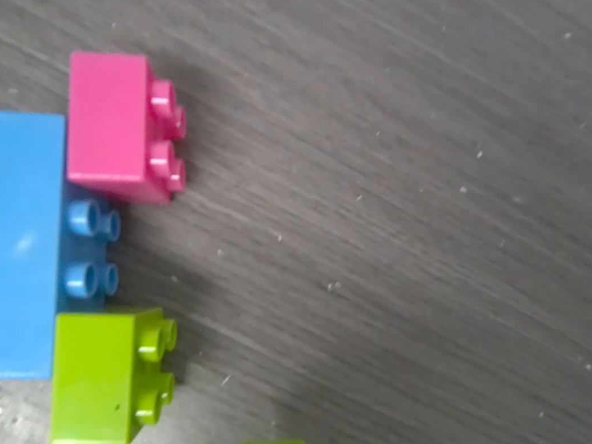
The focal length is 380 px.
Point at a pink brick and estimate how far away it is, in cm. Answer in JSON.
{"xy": [124, 125], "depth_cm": 9.9}
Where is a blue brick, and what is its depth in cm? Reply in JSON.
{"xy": [49, 226], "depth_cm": 9.4}
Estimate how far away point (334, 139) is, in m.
0.134
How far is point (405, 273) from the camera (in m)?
0.134
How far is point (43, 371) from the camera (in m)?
0.092
